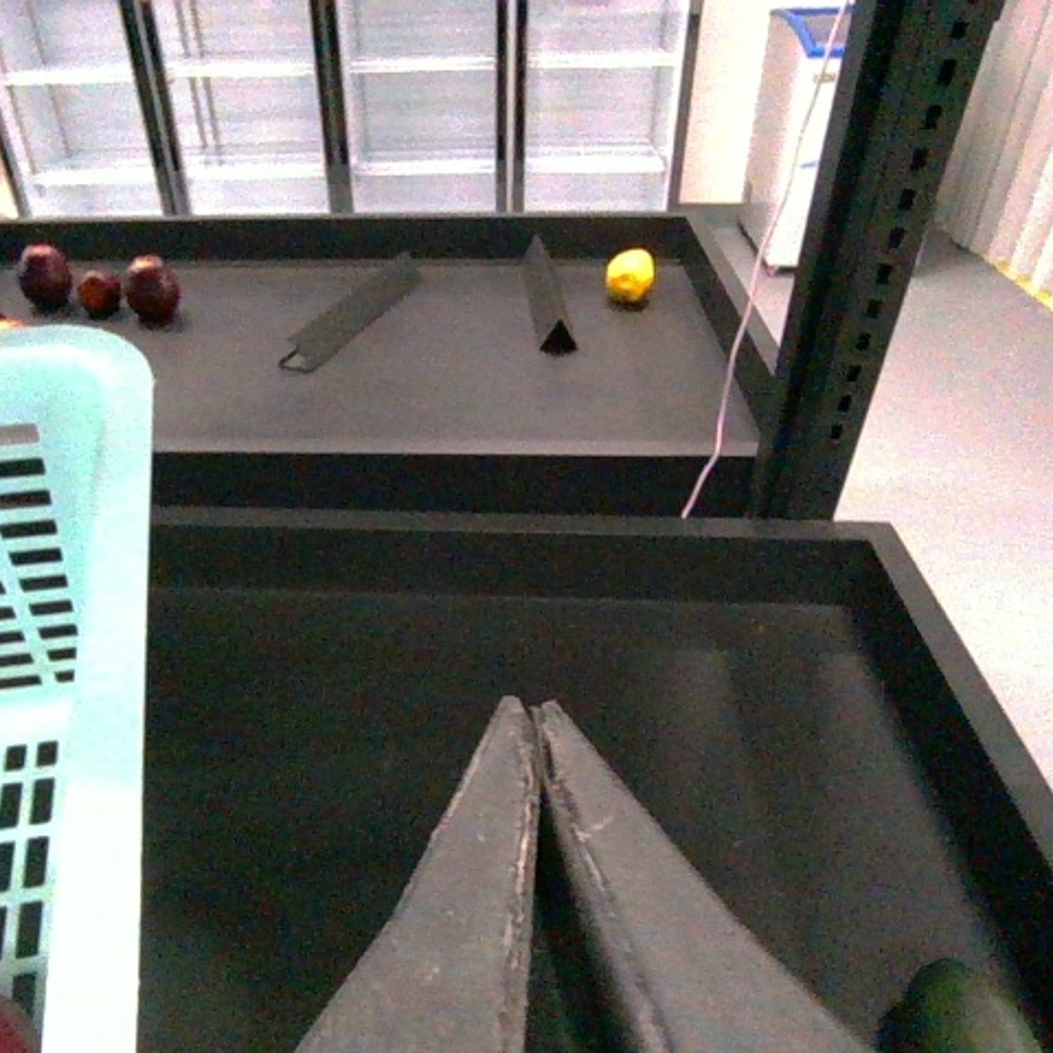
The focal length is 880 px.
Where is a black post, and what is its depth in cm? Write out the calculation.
Position in the image: (852, 242)
Edges: (805, 233), (914, 269)
Size in the image = √((914 - 805)² + (269 - 233)²) = 115 px
Physical size ≈ 7.7 cm
Distance from the camera = focal length · physical size / size in the image = 880 · 7.7 / 115 = 58.9 cm
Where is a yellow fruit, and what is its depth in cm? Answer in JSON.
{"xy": [630, 273], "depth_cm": 120.6}
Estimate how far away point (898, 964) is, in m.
0.48
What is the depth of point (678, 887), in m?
0.07
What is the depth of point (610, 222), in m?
1.35
